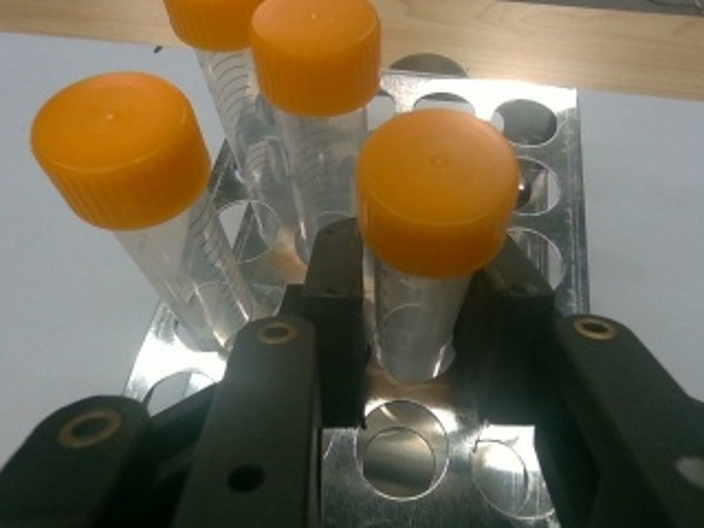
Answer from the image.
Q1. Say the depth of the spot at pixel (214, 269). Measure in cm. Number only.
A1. 9.1

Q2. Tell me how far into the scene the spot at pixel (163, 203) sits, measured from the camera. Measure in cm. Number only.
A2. 7.0

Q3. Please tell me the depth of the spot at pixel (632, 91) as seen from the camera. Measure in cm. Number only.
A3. 26.5

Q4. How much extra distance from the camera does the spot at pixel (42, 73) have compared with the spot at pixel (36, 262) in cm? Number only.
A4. 6.1

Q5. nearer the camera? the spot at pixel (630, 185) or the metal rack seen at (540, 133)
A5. metal rack seen at (540, 133)

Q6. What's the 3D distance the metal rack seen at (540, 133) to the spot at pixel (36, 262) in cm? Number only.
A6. 21.0

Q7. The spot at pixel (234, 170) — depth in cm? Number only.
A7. 13.5

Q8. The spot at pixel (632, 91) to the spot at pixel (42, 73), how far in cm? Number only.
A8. 33.4

